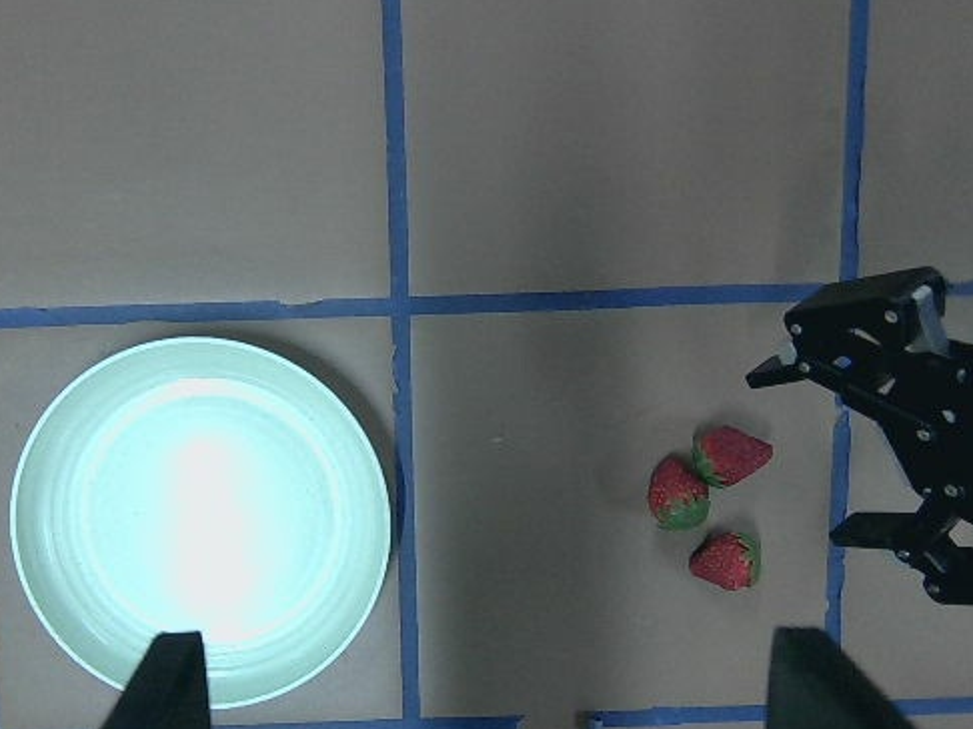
Relative to the TCP, is the plate at pixel [199, 487] off to the right?
[a] No
[b] Yes
[a]
How far ahead along the tool axis is the plate at pixel [199, 487] from the TCP?
[a] 33 centimeters
[b] 17 centimeters
[a]
